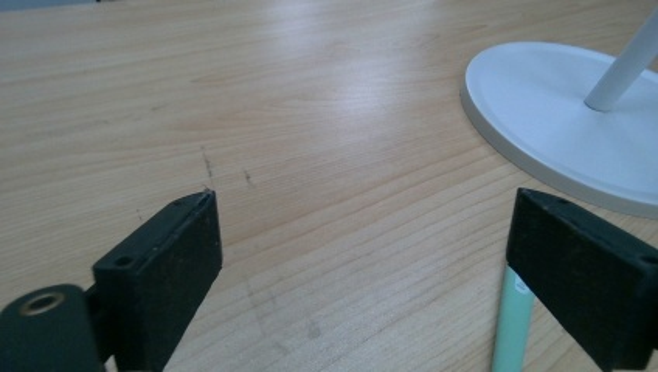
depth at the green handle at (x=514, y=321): 15.5 cm.
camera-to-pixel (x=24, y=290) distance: 15.5 cm.
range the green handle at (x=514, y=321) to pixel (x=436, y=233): 5.7 cm.
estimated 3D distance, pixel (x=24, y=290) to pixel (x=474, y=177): 25.2 cm.
